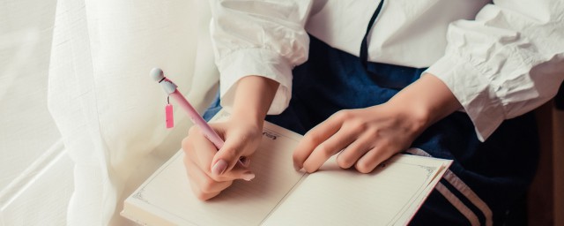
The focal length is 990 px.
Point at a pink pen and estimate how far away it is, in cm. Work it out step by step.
Location: (188, 109)
Opposite edges: (152, 69), (243, 166)
Apparent size = √((243 - 152)² + (166 - 69)²) = 133 px
Physical size ≈ 13.5 cm
Depth = focal length × physical size / apparent size = 990 × 13.5 / 133 = 100.5 cm
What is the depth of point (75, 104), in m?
1.034
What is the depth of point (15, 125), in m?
1.006
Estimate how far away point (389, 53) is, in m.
1.201
